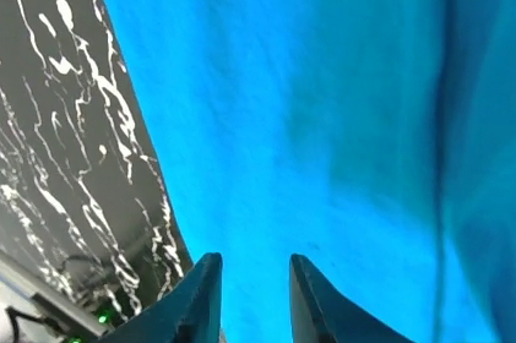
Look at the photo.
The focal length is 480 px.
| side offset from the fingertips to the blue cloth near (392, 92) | 3.7cm right |
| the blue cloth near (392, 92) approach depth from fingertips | 2.3cm |
